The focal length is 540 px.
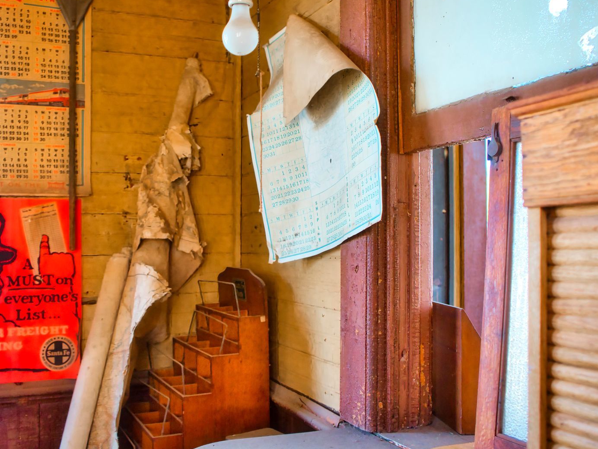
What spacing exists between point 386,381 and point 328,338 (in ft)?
1.04

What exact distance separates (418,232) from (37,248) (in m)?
1.65

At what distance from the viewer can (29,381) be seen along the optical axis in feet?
7.47

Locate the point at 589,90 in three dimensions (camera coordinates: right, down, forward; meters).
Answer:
(0.43, -0.20, 0.83)

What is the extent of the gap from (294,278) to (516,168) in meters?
1.22

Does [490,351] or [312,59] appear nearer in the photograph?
[490,351]

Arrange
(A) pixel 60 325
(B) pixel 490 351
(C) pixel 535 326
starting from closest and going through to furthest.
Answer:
(C) pixel 535 326, (B) pixel 490 351, (A) pixel 60 325

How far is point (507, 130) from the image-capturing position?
107 cm

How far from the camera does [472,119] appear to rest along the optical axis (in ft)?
4.57

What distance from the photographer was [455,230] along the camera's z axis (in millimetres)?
2811

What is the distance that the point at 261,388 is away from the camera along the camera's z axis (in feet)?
7.12

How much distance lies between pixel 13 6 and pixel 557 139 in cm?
236

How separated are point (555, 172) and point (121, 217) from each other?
2.01 metres

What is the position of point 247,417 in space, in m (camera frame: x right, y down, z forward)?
(-0.20, 0.76, 2.14)

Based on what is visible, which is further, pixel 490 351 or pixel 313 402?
pixel 313 402

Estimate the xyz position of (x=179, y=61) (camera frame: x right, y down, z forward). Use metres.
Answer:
(-0.59, -0.80, 2.58)

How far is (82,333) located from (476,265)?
1785mm

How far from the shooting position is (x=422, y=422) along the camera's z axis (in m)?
1.69

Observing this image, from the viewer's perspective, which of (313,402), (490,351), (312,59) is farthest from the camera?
(313,402)

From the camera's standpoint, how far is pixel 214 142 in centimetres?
264

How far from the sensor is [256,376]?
2156mm

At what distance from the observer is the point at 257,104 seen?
2.48 metres

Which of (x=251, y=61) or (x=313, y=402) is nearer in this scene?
(x=313, y=402)
